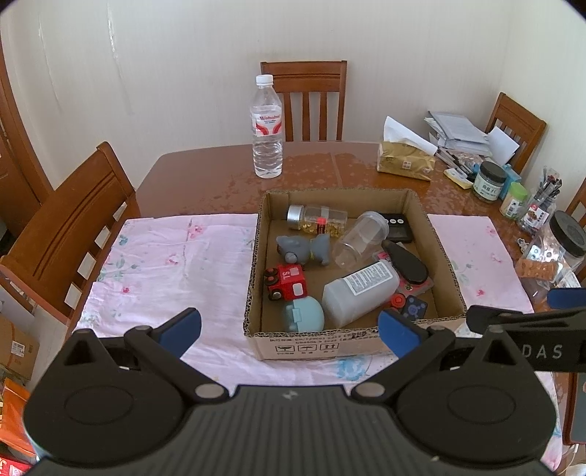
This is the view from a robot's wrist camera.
1. Is the red toy train less broad than 4 in?
Yes.
2. is the cardboard box located at column 263, row 318 down or up from the white bottle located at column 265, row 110 in the frame
Down.
3. Down or up: in the picture, where is the white bottle compared with the red toy train?
Up.
